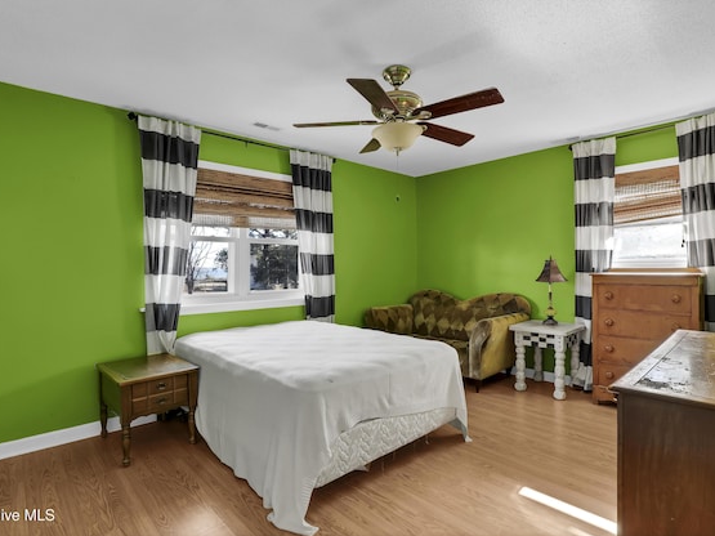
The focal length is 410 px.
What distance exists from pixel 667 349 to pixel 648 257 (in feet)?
7.61

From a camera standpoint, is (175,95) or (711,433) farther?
(175,95)

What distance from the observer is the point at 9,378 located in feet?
8.84

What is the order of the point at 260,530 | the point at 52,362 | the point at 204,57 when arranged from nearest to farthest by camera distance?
1. the point at 260,530
2. the point at 204,57
3. the point at 52,362

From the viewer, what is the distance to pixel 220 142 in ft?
12.2

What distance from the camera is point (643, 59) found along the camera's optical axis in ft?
8.08

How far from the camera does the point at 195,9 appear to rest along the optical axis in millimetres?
1921

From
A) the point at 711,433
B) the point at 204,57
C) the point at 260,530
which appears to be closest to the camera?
the point at 711,433

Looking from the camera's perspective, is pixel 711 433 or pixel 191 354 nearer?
pixel 711 433

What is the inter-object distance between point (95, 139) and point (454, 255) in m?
3.97

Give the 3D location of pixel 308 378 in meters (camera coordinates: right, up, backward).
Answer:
(-0.26, -0.58, -2.16)

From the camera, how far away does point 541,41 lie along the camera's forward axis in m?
2.24

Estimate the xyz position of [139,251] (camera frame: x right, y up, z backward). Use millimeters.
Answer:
(-1759, 131, -3267)

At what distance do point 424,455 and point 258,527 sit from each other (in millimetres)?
1196

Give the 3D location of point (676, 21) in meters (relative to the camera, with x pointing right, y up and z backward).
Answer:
(1.60, 1.24, -2.06)

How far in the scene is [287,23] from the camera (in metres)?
2.05

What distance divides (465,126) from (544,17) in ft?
5.28

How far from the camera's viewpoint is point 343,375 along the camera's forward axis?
7.43 feet

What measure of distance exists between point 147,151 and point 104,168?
0.33 m

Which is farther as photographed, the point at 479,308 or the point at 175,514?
the point at 479,308

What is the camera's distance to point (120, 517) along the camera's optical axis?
2.07 metres

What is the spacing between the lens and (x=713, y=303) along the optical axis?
3383mm

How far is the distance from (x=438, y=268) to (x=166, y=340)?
11.2 ft
